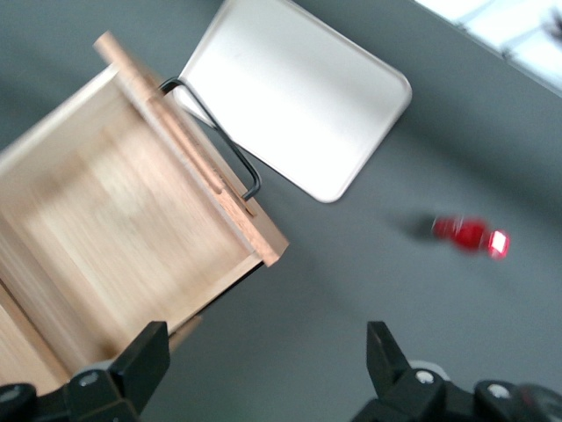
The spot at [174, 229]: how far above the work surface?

22.2cm.

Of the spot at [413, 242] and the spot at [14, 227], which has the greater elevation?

The spot at [14, 227].

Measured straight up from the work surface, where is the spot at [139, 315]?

22.2cm.

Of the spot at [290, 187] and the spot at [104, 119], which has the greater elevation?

The spot at [104, 119].

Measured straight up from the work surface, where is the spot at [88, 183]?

21.9cm.

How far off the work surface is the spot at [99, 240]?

21.9cm.

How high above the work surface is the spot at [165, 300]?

22.3cm.

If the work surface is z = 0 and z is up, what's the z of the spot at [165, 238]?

22.2cm.

